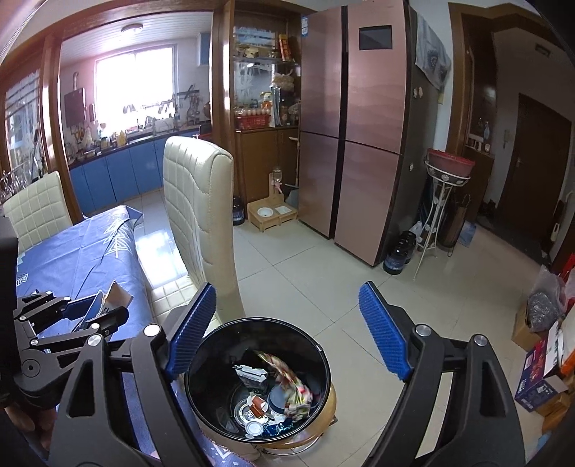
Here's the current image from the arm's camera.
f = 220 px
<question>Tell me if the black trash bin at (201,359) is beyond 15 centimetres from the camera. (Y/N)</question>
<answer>Y</answer>
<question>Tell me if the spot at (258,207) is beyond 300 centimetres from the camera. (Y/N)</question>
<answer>N</answer>
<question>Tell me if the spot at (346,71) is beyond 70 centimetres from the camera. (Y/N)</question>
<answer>Y</answer>
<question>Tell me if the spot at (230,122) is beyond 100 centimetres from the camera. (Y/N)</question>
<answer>Y</answer>
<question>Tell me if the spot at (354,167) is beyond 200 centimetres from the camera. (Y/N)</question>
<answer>N</answer>
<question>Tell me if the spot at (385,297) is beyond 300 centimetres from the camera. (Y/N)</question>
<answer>N</answer>
